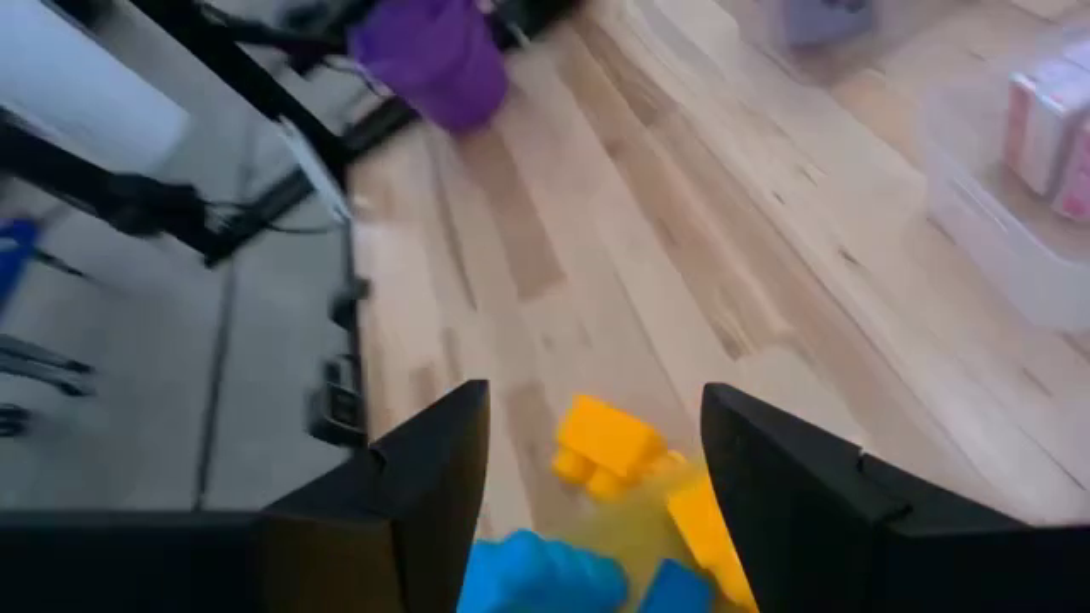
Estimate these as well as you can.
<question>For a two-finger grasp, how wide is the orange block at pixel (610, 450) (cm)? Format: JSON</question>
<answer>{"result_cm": 6.5}</answer>
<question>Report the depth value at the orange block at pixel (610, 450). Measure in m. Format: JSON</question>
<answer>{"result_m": 0.364}</answer>
